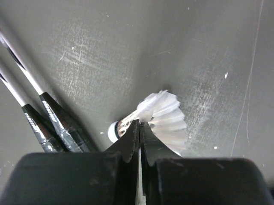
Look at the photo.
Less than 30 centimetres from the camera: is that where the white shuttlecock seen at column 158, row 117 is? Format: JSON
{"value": true}
